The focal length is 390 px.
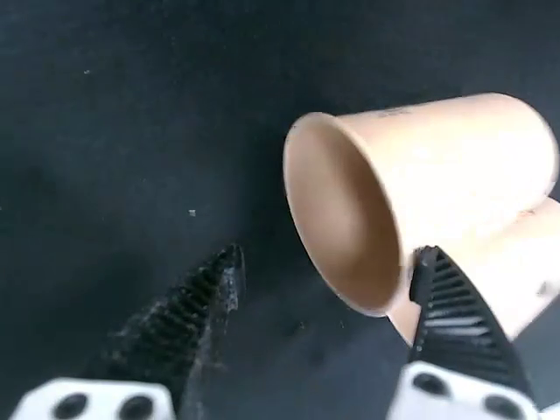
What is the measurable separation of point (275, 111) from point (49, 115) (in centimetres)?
8.5

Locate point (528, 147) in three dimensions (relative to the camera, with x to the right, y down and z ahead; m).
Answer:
(0.097, -0.025, 0.160)

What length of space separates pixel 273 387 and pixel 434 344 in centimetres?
21.8

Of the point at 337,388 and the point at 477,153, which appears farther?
the point at 337,388

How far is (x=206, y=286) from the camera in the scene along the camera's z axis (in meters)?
0.11

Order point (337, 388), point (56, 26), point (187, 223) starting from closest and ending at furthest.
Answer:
1. point (56, 26)
2. point (187, 223)
3. point (337, 388)

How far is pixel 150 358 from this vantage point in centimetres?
8.7

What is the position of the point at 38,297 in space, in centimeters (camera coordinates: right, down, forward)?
(-11.0, 3.8, 17.3)

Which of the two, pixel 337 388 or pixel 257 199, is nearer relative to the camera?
pixel 257 199

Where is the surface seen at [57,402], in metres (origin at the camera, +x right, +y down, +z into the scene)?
(-0.043, 0.035, 0.072)

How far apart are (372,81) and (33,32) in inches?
5.23

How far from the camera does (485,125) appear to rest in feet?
0.50

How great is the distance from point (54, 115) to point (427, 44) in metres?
0.16

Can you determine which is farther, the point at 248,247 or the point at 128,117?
the point at 248,247

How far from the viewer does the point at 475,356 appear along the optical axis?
8.5 cm

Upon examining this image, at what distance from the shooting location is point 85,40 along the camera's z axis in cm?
13.3

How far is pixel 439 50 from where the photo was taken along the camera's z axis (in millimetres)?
188

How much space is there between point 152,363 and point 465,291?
0.255 feet

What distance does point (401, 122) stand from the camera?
0.14 meters

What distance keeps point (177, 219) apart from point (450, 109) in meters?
0.13

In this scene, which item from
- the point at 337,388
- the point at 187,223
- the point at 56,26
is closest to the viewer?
the point at 56,26

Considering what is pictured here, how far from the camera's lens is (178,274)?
0.20m

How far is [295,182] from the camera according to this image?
0.607 ft
